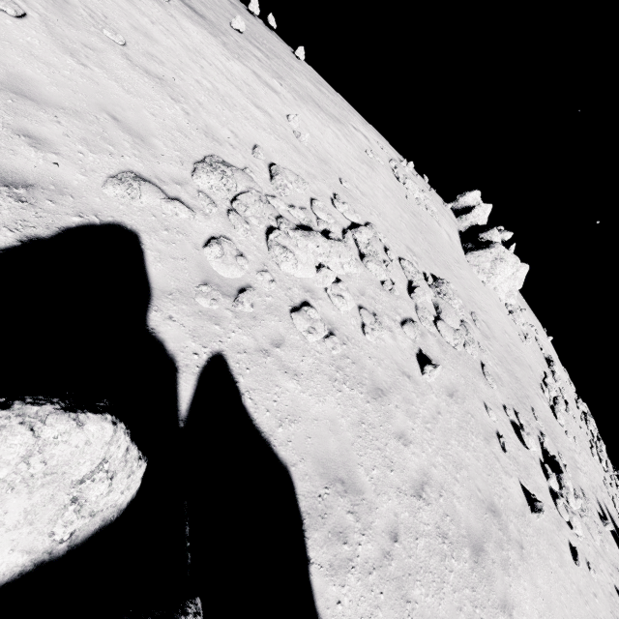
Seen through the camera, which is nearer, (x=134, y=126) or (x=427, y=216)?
(x=134, y=126)

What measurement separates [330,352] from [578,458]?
21.1m

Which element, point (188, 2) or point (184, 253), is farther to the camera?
point (188, 2)

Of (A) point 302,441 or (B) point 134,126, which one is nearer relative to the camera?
(A) point 302,441

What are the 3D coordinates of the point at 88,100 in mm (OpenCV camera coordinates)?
(-4527, -4289, 6340)

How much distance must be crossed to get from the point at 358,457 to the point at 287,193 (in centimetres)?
741

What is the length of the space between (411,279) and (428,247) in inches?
214

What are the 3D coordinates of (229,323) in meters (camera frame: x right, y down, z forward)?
(-1.47, 0.26, 5.72)

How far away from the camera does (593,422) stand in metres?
47.0

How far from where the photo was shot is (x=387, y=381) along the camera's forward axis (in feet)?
27.0

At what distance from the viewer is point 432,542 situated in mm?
6320

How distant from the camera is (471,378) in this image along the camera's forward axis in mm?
12242

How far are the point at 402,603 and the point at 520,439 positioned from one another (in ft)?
34.9

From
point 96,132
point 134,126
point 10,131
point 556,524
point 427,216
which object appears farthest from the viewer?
point 427,216

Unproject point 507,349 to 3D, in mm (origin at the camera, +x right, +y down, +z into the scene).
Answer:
(11743, 2383, 18375)

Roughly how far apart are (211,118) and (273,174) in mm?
2434

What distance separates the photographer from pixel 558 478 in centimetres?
1304

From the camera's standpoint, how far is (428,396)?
9.30 metres

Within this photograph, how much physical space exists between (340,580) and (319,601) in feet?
1.57

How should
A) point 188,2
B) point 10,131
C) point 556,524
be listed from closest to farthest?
point 10,131
point 556,524
point 188,2

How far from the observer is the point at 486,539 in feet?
25.3

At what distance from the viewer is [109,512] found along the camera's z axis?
2.10m

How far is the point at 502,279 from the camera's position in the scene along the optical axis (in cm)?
2231
